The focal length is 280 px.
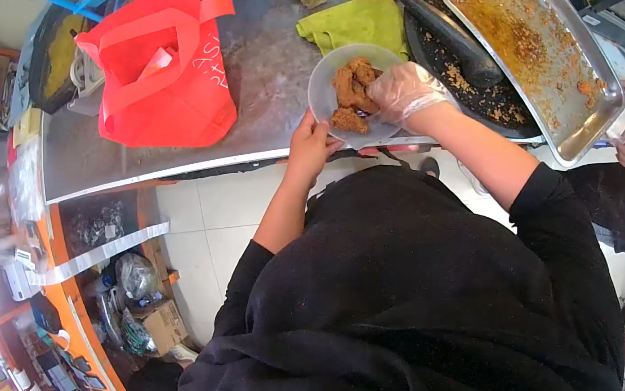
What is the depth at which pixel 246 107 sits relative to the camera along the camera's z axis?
1.656 ft

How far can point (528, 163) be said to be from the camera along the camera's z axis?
1.009ft

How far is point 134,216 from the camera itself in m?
1.31

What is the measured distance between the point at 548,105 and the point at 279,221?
519 millimetres

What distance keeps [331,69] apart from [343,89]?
4.4 centimetres

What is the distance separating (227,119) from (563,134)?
630 millimetres

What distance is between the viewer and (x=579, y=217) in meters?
0.22

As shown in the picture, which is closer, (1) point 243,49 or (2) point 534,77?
(2) point 534,77

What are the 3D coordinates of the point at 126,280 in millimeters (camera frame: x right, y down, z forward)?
(-1069, 450, 1254)

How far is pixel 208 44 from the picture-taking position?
1.122 feet

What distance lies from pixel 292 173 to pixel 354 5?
0.36 m

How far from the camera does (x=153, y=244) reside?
51.84 inches

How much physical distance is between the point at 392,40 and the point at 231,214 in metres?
1.12

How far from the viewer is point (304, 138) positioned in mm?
410

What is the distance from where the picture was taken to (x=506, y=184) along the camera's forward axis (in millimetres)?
310

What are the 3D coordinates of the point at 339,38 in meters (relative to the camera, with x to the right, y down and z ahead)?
(0.040, -0.281, 0.439)

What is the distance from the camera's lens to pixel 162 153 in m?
0.55

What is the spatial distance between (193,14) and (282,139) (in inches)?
11.35

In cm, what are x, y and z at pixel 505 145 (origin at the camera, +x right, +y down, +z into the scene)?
(26.8, -7.5, 31.8)
